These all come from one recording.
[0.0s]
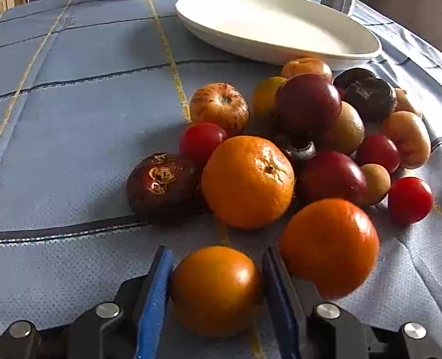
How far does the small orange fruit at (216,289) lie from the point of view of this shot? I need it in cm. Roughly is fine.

10

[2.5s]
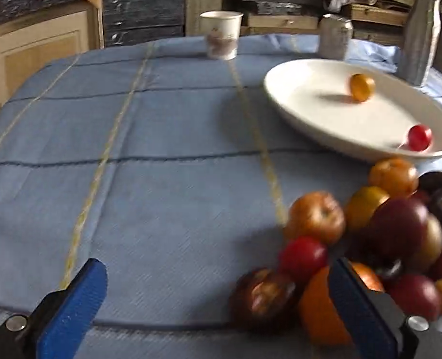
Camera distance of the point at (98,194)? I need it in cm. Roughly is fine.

24

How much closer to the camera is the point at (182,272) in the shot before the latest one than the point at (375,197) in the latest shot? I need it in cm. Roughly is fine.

9

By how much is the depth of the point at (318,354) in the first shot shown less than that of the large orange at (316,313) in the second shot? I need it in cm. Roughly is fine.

7

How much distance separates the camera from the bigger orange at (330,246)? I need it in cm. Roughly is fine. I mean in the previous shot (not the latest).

11

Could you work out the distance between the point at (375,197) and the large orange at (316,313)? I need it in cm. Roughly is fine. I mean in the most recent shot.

10

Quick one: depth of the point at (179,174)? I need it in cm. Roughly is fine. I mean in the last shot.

26

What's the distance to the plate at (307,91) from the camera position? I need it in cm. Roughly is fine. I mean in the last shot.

38

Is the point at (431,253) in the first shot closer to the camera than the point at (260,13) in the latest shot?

yes

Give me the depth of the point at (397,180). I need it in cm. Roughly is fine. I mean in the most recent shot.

21

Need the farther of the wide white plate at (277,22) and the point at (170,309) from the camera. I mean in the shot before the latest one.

wide white plate at (277,22)

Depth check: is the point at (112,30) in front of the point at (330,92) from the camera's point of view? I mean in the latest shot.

no

